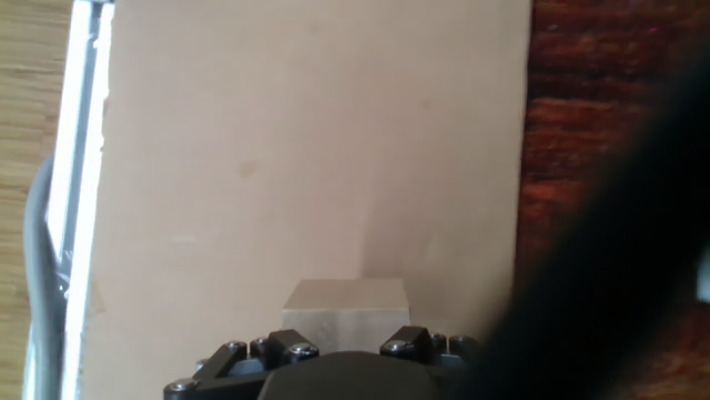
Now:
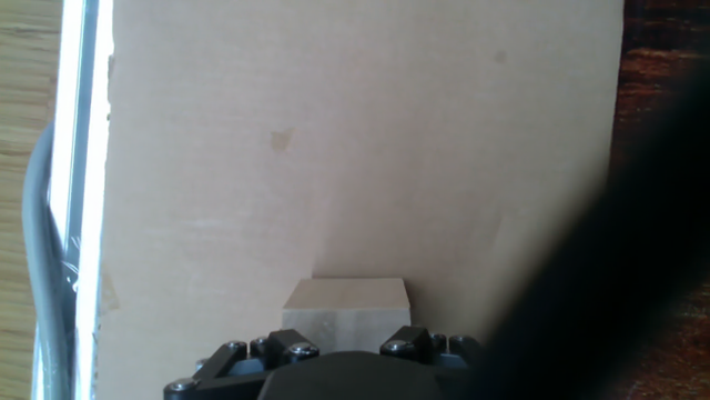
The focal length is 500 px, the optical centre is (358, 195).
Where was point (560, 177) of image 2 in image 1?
[479, 202]
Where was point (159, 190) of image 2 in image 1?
[143, 211]
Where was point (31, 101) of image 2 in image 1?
[27, 137]
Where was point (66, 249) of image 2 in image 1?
[60, 261]
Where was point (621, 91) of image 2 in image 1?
[528, 132]
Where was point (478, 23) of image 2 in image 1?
[411, 77]
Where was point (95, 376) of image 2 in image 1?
[81, 372]
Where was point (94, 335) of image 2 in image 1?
[82, 335]
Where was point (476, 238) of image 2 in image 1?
[410, 252]
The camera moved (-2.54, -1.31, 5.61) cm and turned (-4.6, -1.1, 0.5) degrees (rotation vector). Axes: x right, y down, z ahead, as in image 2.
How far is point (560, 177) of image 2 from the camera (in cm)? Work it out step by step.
Match in image 1: (479, 202)
Lens distortion: small
Corrected for the turn = (479, 202) rotated by (4.6, 1.1, -0.5) degrees = (489, 161)
Shift in x = 489 − 560 = -71 px
Pixels from centre = 489 − 358 = 131 px
Depth = (focal length × move right − pixels from centre × move ahead) ÷ shift = (500 × (-2.54) − 131 × 5.61) ÷ (-71) = (-1270 − 734.91) ÷ (-71) = -2004.91 ÷ (-71) = 28.2 cm
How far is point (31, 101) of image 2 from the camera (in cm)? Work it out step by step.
Match in image 1: (27, 137)
Lens distortion: small
Corrected for the turn = (27, 137) rotated by (4.6, 1.1, -0.5) degrees = (36, 100)
Shift in x = 36 − 31 = 5 px, too small to triangulate
Depth ≈ 124.8 cm
